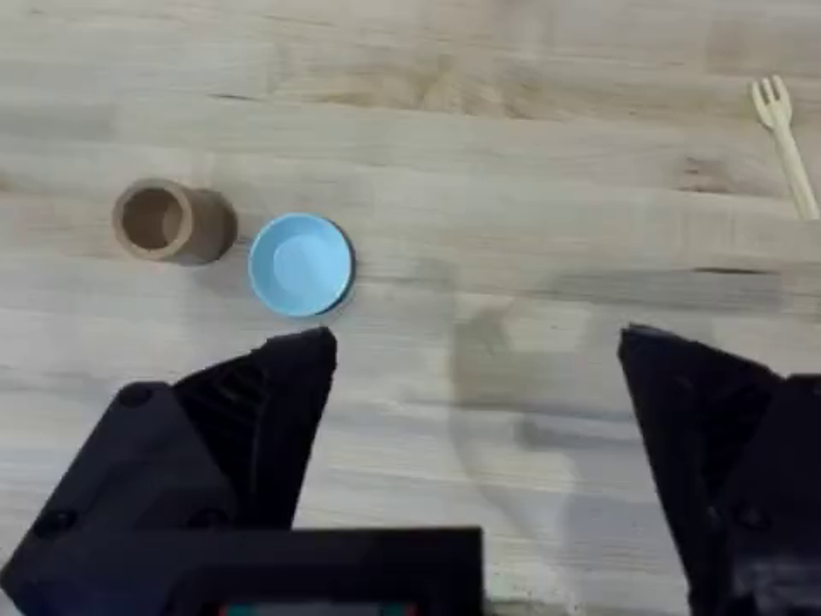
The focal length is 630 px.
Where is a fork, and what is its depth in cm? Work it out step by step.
Pixel: (785, 141)
Edge pixels: (763, 77), (816, 220)
Apparent size = sqrt((816 - 763)**2 + (220 - 77)**2) = 153 px
Actual size ~ 11.6 cm
Depth = focal length * actual size / apparent size = 630 * 11.6 / 153 = 47.8 cm
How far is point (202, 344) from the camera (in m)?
0.49
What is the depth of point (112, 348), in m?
0.49
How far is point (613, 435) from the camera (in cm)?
47.6
